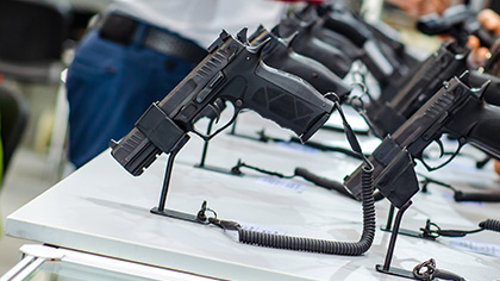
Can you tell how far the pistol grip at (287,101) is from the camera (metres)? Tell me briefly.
1.44 meters from the camera.

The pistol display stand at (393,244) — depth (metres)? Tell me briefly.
Roughly 1.33 meters from the viewpoint.

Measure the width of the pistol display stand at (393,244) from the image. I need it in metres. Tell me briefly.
About 0.06 meters across.

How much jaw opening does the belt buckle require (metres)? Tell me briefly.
About 0.05 meters across.

